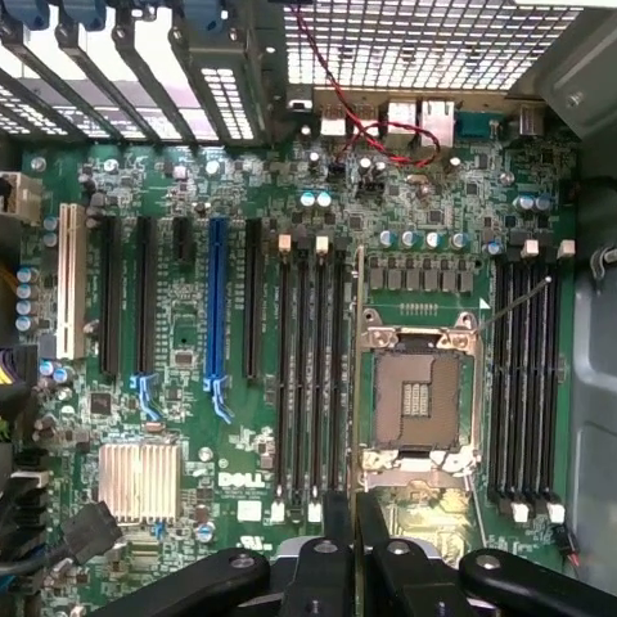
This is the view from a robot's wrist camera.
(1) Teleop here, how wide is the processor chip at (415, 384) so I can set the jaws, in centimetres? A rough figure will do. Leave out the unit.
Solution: 5
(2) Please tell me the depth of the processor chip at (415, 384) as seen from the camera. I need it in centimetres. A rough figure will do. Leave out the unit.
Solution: 30
